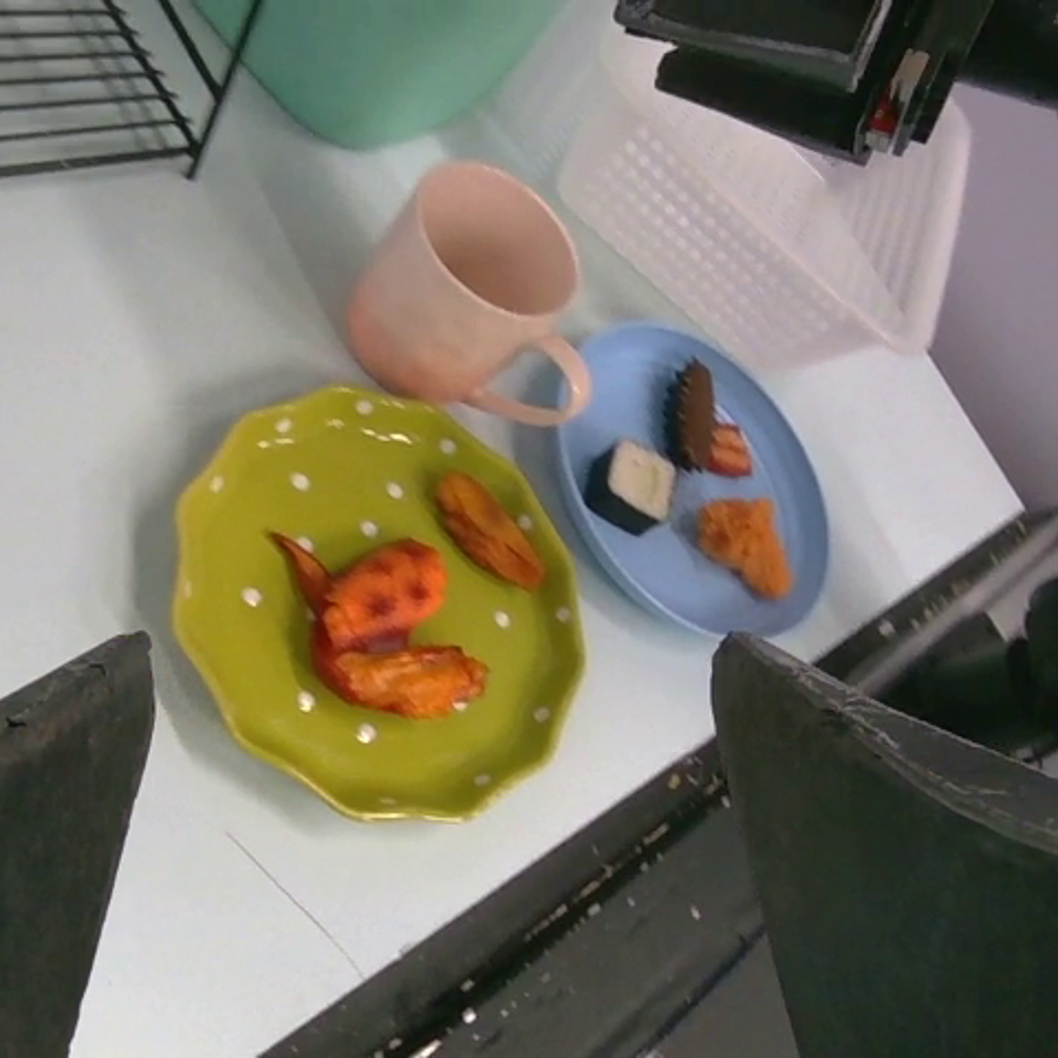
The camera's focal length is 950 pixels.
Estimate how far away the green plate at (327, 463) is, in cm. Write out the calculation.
True size ≈ 19.0 cm
Opposite edges: (203, 472), (555, 740)
Size in the image = √((555 − 203)² + (740 − 472)²) = 442 px
Depth = focal length × true size ÷ size in the image = 950 × 19.0 ÷ 442 = 40.8 cm
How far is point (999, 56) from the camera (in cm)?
27.4
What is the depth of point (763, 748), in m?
0.124
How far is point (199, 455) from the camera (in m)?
0.411
